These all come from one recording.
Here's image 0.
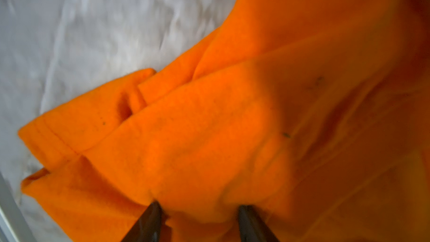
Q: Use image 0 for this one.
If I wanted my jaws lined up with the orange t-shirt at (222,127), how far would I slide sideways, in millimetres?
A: Right: 10 mm.
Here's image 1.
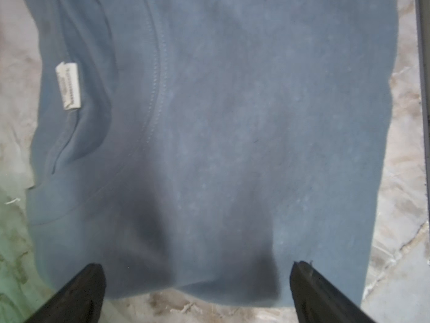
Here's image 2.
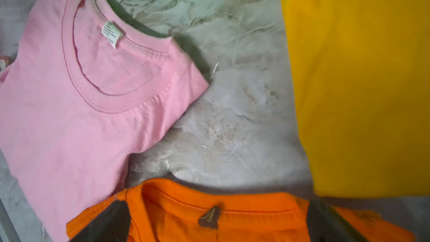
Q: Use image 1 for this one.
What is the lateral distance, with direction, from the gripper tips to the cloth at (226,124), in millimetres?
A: Right: 15 mm.
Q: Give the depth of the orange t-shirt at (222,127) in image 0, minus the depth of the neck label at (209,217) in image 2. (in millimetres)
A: -89 mm.
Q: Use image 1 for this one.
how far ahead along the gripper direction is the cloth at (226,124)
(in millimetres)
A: Approximately 44 mm.
